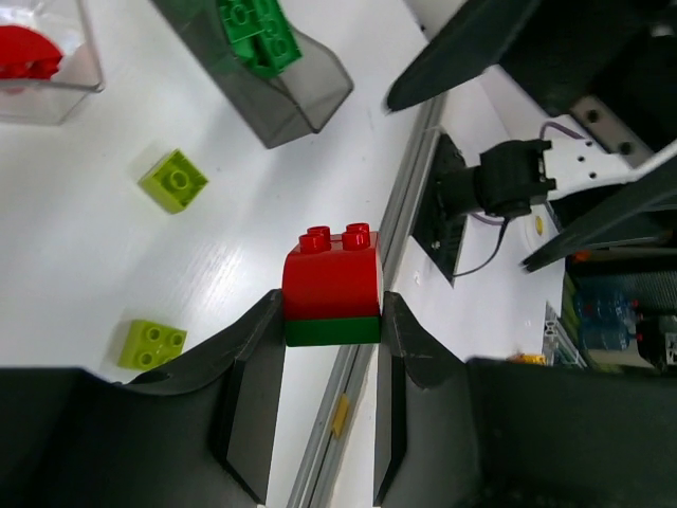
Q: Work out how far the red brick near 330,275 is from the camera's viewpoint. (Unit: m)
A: Approximately 0.137 meters.
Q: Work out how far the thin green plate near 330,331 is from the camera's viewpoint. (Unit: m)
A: Approximately 0.138 meters.
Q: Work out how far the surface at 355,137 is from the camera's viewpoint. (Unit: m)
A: Approximately 0.476 meters.
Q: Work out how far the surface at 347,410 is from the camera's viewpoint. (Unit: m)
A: Approximately 0.418 meters.
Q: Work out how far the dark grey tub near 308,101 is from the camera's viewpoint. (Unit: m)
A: Approximately 0.402 meters.
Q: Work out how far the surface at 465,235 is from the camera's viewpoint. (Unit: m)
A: Approximately 0.646 meters.
